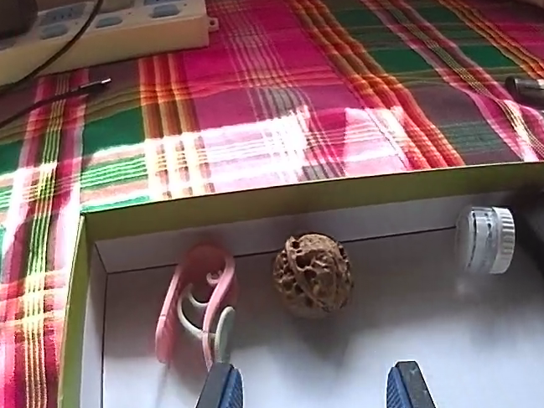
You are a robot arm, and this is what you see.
Rotate the picture 270 degrees clockwise. Does the walnut at pixel column 311, row 271 end up above or below the pink clip at pixel column 209, row 268? Answer in JSON.
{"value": "above"}

Numbering them 1 and 2 from the left in this photo, which gets number 1, the walnut at pixel column 311, row 271 or the pink clip at pixel column 209, row 268? Answer in JSON.
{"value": "the pink clip"}

